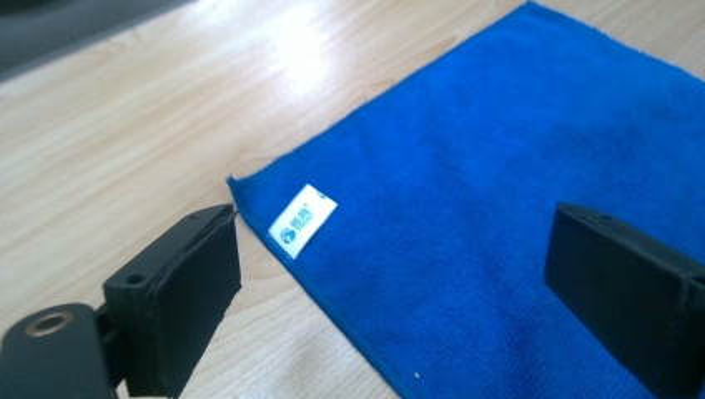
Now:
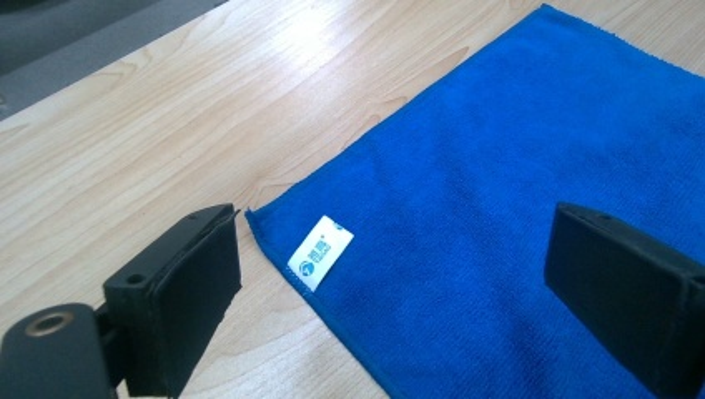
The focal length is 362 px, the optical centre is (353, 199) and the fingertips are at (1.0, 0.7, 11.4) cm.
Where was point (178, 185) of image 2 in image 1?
[160, 156]
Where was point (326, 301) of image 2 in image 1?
[307, 268]
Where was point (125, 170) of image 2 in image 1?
[107, 141]
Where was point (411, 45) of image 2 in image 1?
[400, 34]
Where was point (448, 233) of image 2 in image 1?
[432, 205]
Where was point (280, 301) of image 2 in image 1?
[260, 269]
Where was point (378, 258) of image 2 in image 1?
[361, 227]
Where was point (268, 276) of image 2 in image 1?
[248, 244]
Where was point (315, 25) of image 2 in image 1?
[306, 13]
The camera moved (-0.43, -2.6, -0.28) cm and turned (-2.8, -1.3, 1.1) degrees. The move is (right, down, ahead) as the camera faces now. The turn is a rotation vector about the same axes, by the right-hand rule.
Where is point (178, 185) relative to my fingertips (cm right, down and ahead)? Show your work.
In image 1: (160, 156)
Lens distortion: small
With the camera's turn undone = (160, 156) rotated by (2.8, 1.3, -1.1) degrees = (168, 142)
Shift in y = 142 − 185 = -43 px
Pixels from centre = 142 − 199 = -57 px
Depth = (focal length × move down − pixels from centre × move ahead) ÷ shift = (362 × (-2.6) − (-57) × (-0.28)) ÷ (-43) = (-941.2 − 15.96) ÷ (-43) = -957.16 ÷ (-43) = 22.3 cm
Right of the camera = (x − centre x) × depth ÷ focal length = (178 − 353) × 22.3 ÷ 362 = -10.8 cm
Down from the camera = (y − centre y) × depth ÷ focal length = (185 − 199) × 22.3 ÷ 362 = -0.9 cm
Offset = (right, down, depth) − fingertips = (-10.8, -0.9, 22.3) − (1.0, 0.7, 11.4) = (-11.8, -1.6, 10.9) cm
Between the fingers? no
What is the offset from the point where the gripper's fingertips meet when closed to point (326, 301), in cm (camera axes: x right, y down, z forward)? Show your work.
In image 1: (307, 268)
Lens distortion: small
With the camera's turn undone = (307, 268) rotated by (2.8, 1.3, -1.1) degrees = (317, 250)
Shift in y = 250 − 301 = -51 px
Pixels from centre = 250 − 199 = 51 px
Depth = (focal length × move down − pixels from centre × move ahead) ÷ shift = (362 × (-2.6) − 51 × (-0.28)) ÷ (-51) = (-941.2 − (-14.28)) ÷ (-51) = -926.92 ÷ (-51) = 18.2 cm
Right of the camera = (x − centre x) × depth ÷ focal length = (326 − 353) × 18.2 ÷ 362 = -1.4 cm
Down from the camera = (y − centre y) × depth ÷ focal length = (301 − 199) × 18.2 ÷ 362 = 5.1 cm
Offset = (right, down, depth) − fingertips = (-1.4, 5.1, 18.2) − (1.0, 0.7, 11.4) = (-2.4, 4.4, 6.8) cm
Between the fingers? no
